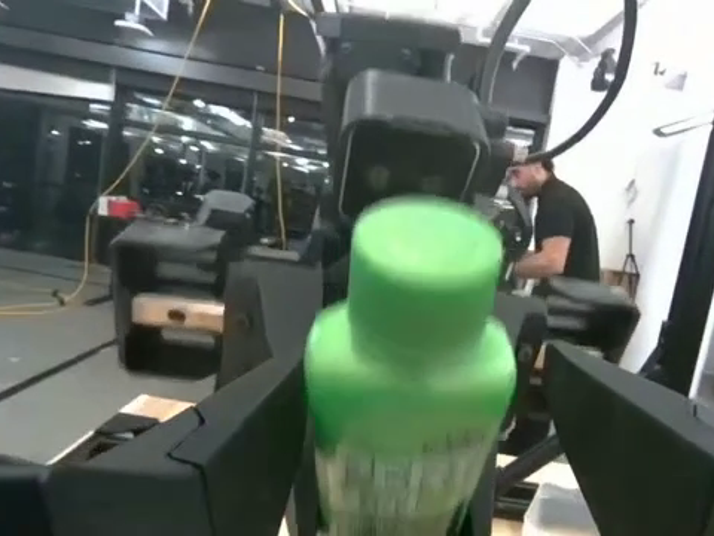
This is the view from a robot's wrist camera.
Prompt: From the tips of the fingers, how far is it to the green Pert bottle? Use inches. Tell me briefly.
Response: 1.5 in in a straight line.

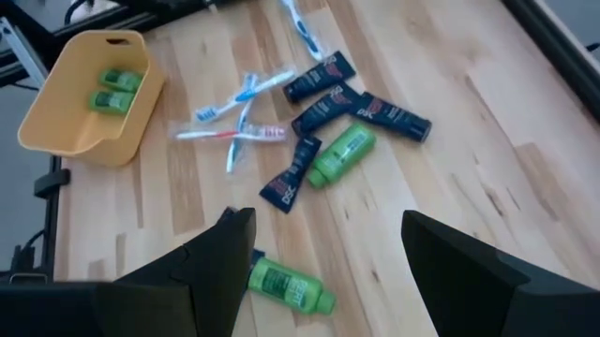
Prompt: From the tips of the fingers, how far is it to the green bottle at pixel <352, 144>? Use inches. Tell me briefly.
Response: 10.8 in in a straight line.

